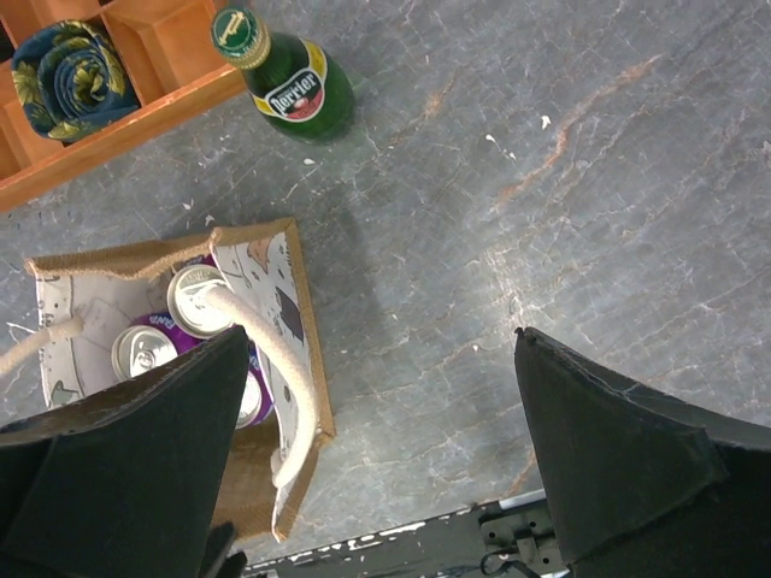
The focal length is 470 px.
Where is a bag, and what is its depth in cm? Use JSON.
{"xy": [105, 288], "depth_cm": 35.7}
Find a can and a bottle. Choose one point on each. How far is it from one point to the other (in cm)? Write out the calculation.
Can: at (153, 340), depth: about 34.5 cm
Bottle: at (301, 90), depth: about 29.4 cm
Gap across the image: about 20.1 cm
Depth gap = 34.5 - 29.4 = 5.1 cm
Total distance = sqrt(gap across the image^2 + depth gap^2) = sqrt(20.1^2 + 5.1^2) = 20.7 cm
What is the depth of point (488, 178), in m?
0.409
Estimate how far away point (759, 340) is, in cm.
40.2
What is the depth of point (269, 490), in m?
0.345
